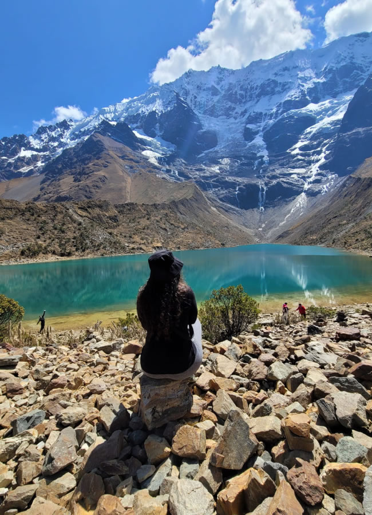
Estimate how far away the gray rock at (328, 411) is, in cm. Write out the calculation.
Edges: (323, 398), (332, 428)
Actual size ≈ 34.9 cm
Size in pixels = √((332 − 323)² + (428 − 398)²) = 31 px
Focal length ≈ 260 px
Distance = focal length × actual size ÷ size in pixels = 260 × 34.9 ÷ 31 = 292.7 cm
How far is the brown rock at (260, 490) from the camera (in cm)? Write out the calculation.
Edges: (260, 468), (248, 512)
Actual size ≈ 37.8 cm
Size in pixels = √((260 − 248)² + (512 − 468)²) = 46 px
Distance = focal length × actual size ÷ size in pixels = 260 × 37.8 ÷ 46 = 213.7 cm
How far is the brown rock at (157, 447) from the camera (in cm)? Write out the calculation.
Edges: (155, 435), (155, 464)
Actual size ≈ 32.0 cm
Size in pixels = 464 − 435 = 29 px
Distance = focal length × actual size ÷ size in pixels = 260 × 32.0 ÷ 29 = 286.9 cm
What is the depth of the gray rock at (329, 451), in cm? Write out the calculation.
Edges: (327, 442), (330, 461)
Actual size ≈ 18.9 cm
Size in pixels = √((330 − 327)² + (461 − 442)²) = 19 px
Distance = focal length × actual size ÷ size in pixels = 260 × 18.9 ÷ 19 = 258.6 cm
